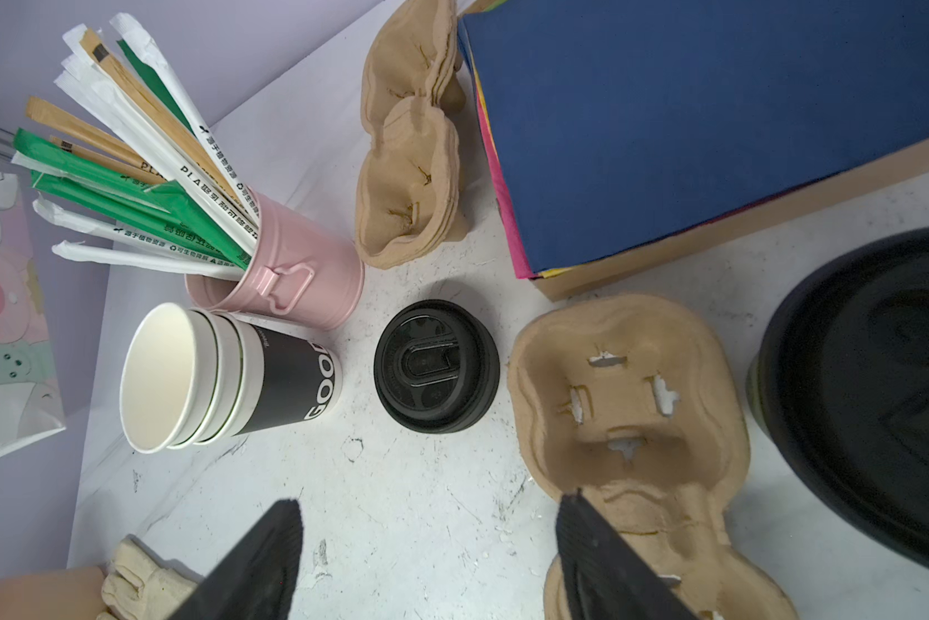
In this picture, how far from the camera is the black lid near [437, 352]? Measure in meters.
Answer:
0.260 meters
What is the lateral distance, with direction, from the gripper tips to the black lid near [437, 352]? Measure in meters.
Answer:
right by 0.007 meters
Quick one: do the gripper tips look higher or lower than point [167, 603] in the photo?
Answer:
higher
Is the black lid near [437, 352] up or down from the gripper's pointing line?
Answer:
down
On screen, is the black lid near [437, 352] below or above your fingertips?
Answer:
above
